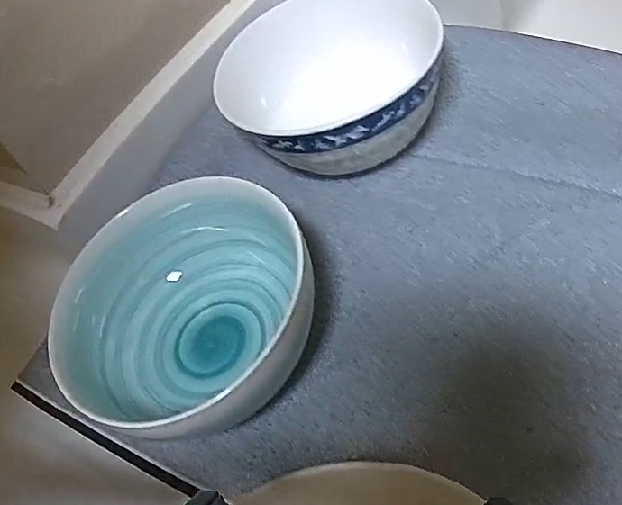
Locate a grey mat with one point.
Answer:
[496,287]

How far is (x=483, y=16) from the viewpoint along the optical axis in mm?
372

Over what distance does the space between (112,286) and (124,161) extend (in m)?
0.080

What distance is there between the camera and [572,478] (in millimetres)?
226

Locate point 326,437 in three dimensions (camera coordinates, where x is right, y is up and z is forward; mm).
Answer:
(6, -76, 268)

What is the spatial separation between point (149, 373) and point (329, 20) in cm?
21.1

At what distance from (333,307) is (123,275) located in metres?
0.102

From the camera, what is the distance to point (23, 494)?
294mm

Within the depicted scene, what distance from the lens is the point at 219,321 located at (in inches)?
12.37

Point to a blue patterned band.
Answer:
[361, 129]

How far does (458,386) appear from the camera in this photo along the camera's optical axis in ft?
0.866

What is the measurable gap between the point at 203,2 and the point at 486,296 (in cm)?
24.3

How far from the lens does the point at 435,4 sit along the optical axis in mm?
381

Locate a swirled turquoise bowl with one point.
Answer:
[180,305]

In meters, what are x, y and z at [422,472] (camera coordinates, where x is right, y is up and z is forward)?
(0.039, -0.076, 0.223)

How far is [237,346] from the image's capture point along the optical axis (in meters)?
0.304

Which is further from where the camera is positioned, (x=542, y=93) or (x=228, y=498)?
(x=542, y=93)

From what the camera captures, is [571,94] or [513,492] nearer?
[513,492]

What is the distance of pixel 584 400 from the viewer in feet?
0.796

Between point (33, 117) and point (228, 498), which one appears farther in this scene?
point (33, 117)
